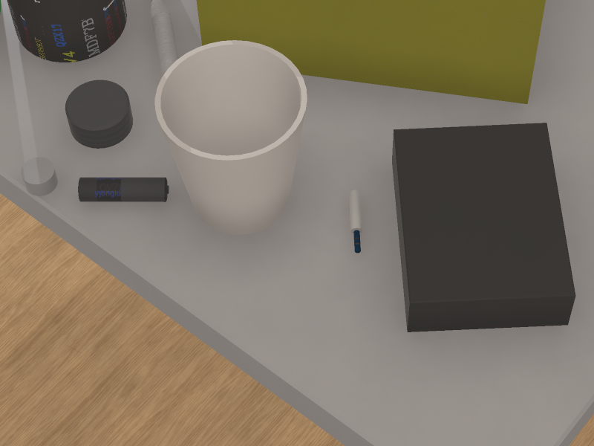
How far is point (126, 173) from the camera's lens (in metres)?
0.840

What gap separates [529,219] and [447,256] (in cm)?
5.1

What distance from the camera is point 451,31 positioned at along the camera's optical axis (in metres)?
0.820

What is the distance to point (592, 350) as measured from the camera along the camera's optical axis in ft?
2.518

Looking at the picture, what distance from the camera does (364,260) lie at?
80.3cm

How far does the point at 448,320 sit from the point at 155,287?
0.164 metres

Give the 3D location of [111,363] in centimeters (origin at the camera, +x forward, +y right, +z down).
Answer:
(160.6, -20.8, 15.7)

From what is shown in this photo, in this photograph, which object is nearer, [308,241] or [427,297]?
[427,297]

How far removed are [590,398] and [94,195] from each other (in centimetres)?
29.9

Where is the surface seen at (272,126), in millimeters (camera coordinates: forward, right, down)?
(813, -14, -55)

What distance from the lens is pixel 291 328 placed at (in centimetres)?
78.0

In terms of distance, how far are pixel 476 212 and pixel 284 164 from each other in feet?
0.356

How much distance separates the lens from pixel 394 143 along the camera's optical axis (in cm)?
80.9

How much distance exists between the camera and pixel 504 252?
765 millimetres

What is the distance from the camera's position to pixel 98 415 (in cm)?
157.1

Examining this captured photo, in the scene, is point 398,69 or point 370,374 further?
point 398,69
